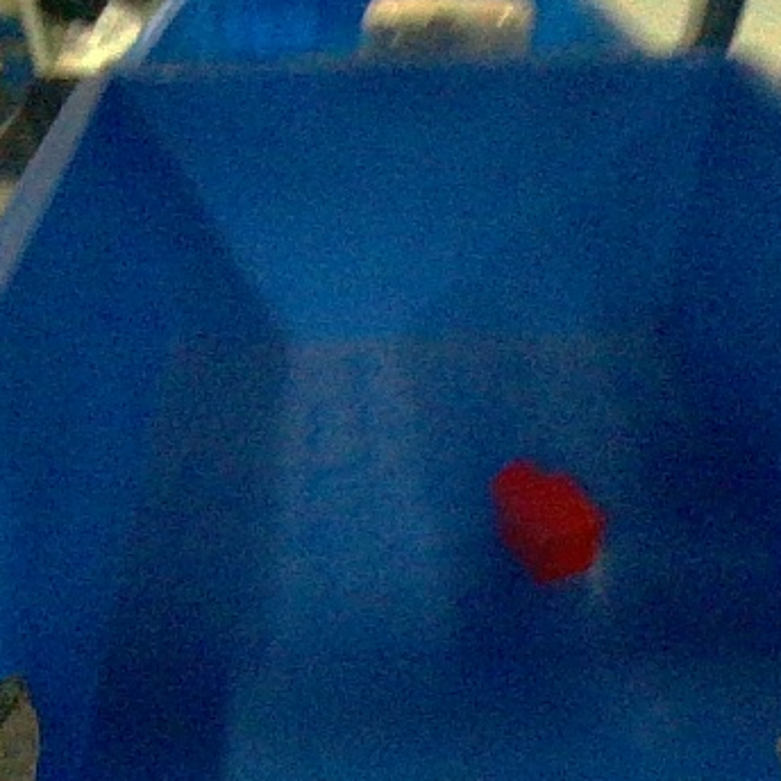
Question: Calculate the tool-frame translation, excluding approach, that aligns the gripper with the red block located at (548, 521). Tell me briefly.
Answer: Shift 8.7cm to the right and 14.7cm down.

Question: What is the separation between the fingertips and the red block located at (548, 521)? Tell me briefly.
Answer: It measures 33.4cm.

